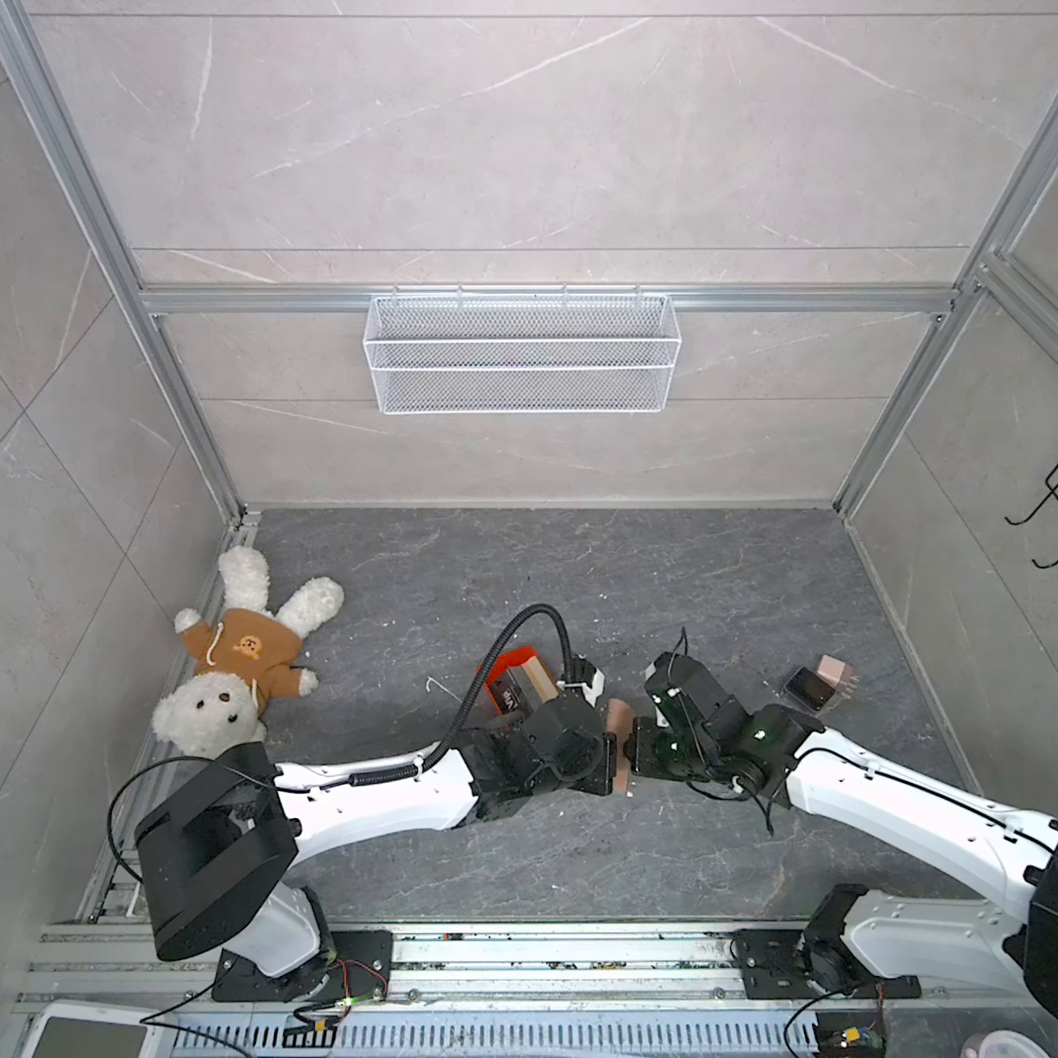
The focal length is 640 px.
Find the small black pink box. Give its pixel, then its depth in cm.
(812, 689), 96.0 cm
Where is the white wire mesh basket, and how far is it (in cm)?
(614, 374), 100.5 cm
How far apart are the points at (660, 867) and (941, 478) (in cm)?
75.0
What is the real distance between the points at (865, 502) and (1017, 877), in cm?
93.5
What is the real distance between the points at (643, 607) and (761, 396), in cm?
41.1
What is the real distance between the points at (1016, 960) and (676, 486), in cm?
88.4
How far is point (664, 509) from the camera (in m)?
1.231
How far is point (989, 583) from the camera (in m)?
0.917
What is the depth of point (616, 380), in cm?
100.3
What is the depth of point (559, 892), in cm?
80.3
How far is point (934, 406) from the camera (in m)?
1.038
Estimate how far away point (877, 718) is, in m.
0.963
